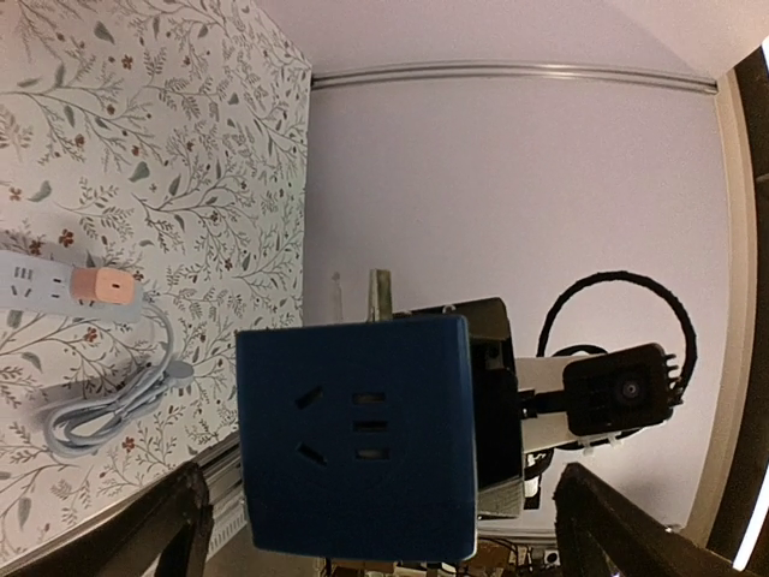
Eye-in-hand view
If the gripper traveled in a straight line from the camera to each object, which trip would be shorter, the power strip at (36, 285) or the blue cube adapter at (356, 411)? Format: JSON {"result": "the blue cube adapter"}
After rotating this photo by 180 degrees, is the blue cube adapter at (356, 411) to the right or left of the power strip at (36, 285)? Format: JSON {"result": "left"}
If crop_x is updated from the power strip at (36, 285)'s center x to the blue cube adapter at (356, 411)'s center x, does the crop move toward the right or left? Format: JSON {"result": "right"}
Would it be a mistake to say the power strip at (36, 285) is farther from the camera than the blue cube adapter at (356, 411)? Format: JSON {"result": "no"}
